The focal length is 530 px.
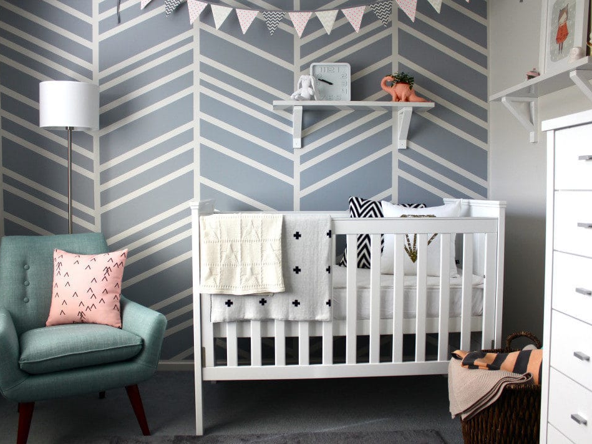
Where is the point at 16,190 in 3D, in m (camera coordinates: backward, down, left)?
(-2.65, -0.16, 1.40)

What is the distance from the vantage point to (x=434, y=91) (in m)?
2.78

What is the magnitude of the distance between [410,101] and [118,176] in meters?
1.51

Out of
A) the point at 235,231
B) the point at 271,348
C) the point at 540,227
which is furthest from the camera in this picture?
the point at 271,348

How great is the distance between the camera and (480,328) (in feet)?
7.01

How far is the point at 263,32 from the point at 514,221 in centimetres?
157

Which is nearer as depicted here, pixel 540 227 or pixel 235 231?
pixel 235 231

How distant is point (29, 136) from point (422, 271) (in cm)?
201

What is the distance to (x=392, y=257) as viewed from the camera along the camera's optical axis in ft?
7.70

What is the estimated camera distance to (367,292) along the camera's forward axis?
2.09 m

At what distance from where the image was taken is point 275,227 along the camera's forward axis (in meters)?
1.94

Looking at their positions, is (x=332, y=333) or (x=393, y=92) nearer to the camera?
(x=332, y=333)

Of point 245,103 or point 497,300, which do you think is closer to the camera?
point 497,300

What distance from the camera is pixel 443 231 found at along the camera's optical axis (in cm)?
204

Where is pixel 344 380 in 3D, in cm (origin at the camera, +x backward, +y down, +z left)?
(-258, 77, -24)

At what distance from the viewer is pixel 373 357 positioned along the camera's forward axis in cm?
208

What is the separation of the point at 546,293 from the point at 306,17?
1775 millimetres

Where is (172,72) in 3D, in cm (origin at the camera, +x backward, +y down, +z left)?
(-267, -75, 62)

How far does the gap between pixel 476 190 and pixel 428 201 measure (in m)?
0.27

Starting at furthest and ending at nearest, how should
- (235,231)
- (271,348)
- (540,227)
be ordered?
(271,348)
(540,227)
(235,231)

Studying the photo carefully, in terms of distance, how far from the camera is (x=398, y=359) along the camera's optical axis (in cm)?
208

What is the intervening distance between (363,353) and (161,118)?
5.35ft

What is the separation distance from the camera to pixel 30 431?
2.03 meters
